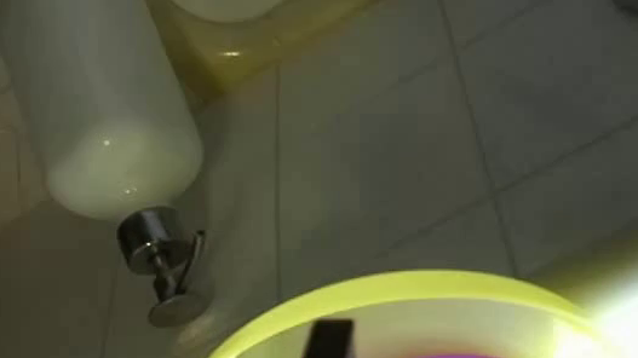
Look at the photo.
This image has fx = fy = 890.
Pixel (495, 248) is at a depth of 34.0 centimeters.
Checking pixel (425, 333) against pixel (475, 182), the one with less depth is pixel (425, 333).
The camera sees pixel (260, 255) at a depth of 42.9 centimeters.
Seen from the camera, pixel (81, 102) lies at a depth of 43.9 centimeters.
